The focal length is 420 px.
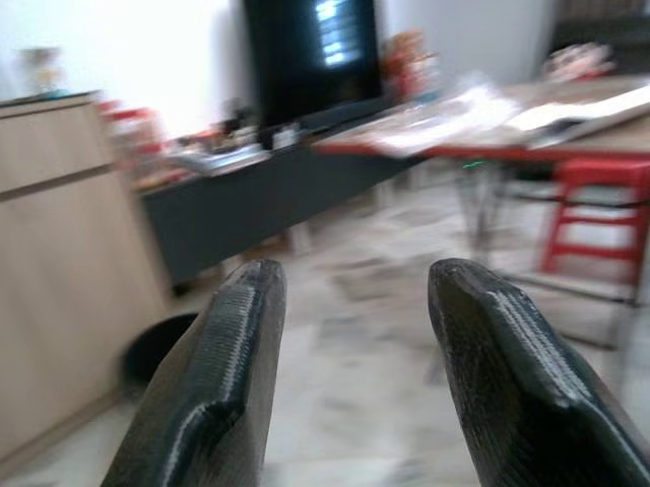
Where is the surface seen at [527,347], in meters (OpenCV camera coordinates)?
(0.030, 0.016, 0.062)

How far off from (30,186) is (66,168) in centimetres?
8.4

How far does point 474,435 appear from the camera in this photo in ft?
0.25

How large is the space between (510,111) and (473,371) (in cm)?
94.6

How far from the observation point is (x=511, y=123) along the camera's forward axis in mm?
824

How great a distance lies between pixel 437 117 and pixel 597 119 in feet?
1.07

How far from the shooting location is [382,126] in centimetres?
98.4

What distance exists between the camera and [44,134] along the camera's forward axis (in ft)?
3.12

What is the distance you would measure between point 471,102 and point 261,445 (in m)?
0.97

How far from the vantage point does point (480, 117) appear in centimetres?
88.0

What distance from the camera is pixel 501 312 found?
6.9cm

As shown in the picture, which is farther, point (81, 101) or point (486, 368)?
point (81, 101)

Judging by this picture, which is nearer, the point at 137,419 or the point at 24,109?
the point at 137,419

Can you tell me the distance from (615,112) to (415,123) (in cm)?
37.2

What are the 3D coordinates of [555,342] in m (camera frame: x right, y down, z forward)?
(0.035, 0.015, 0.063)

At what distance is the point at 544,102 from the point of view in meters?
0.98

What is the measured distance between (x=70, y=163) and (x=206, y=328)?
1.13 metres

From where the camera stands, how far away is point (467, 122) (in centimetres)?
87.2

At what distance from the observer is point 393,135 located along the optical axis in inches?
34.76

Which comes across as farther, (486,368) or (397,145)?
(397,145)

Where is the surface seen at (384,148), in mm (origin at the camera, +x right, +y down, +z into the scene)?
(117, -196, 862)
